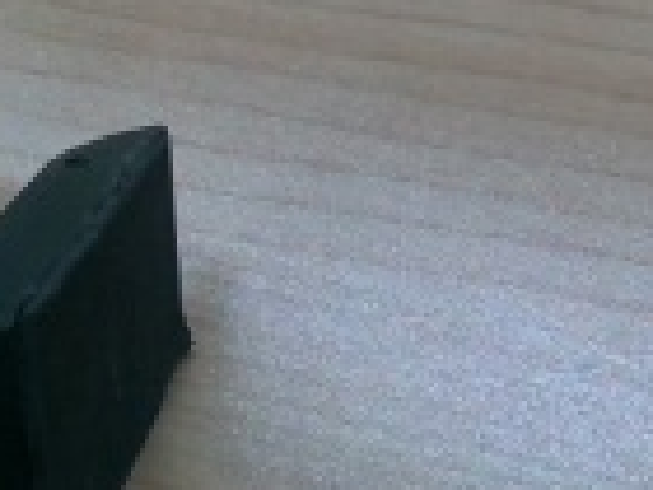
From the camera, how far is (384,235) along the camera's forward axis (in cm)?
11.3

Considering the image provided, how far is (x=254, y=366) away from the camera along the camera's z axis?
0.354ft

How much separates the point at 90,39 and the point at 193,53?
13 millimetres

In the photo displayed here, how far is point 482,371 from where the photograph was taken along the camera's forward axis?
10.6 cm

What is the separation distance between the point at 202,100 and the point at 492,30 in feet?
0.119

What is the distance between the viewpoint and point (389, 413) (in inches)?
4.13

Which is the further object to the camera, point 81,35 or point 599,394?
point 81,35

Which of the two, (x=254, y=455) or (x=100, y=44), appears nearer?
(x=254, y=455)

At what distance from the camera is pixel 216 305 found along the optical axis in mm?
111

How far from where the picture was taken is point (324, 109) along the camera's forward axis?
120 millimetres

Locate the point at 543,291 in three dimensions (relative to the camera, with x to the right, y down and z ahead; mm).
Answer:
(23, 5, 108)

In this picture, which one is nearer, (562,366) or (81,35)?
(562,366)

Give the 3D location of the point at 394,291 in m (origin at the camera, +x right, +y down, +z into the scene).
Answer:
(0.007, 0.005, 0.110)

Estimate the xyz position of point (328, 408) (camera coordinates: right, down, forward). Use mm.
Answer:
(1, 16, 106)

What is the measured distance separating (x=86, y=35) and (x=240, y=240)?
3.5 centimetres

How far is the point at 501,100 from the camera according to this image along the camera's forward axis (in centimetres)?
11.8

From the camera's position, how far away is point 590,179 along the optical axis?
11.3cm

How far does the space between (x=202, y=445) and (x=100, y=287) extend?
1.59 inches

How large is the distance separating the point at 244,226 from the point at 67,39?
35mm

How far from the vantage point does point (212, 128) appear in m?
0.120
